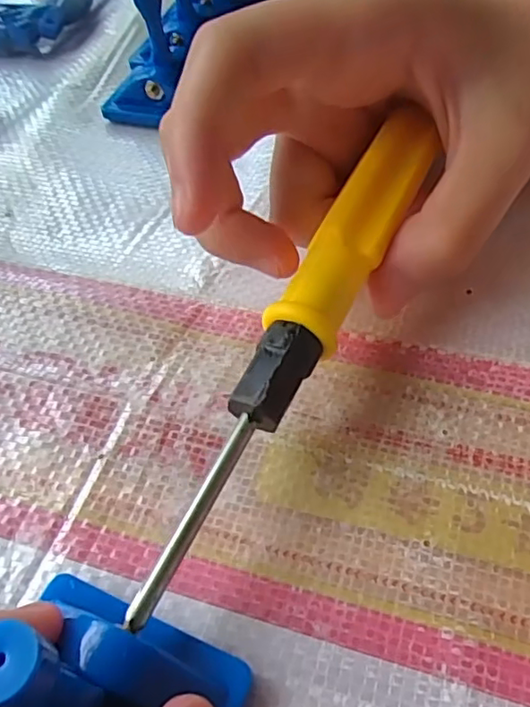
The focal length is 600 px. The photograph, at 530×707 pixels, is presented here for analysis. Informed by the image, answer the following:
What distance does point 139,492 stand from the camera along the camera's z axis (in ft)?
0.435

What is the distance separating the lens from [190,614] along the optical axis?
116 millimetres

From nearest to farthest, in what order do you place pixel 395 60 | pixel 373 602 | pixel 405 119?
pixel 373 602 → pixel 395 60 → pixel 405 119

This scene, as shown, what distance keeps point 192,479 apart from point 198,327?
0.146 ft

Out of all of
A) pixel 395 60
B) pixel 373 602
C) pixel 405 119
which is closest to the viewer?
pixel 373 602

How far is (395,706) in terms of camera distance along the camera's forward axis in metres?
0.104

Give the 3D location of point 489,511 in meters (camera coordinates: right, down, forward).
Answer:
(0.046, 0.033, 0.122)

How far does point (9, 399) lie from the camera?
0.493 ft

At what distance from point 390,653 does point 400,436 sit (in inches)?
1.83

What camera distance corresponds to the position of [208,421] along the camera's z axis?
140 mm

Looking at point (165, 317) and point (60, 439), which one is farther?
point (165, 317)

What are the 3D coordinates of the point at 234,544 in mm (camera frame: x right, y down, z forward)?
(-7, 40, 124)

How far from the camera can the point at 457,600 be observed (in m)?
0.112

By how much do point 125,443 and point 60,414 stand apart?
0.019 meters

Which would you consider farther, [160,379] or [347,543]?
[160,379]

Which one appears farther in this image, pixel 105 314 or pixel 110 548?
pixel 105 314

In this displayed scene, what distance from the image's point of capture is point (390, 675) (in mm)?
107

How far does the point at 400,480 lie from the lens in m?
0.127

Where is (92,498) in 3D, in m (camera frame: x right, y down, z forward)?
(-0.038, 0.032, 0.133)

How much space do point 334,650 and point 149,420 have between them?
6.5 centimetres

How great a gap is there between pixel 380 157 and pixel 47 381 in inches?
3.99

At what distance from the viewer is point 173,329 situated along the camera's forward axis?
0.523ft
